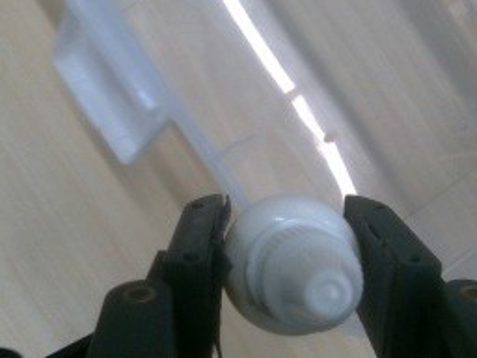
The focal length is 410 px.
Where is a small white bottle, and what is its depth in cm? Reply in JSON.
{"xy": [297, 280], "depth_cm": 7.5}
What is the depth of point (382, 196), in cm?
26.8
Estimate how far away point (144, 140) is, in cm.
19.0
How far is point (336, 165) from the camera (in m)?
0.266
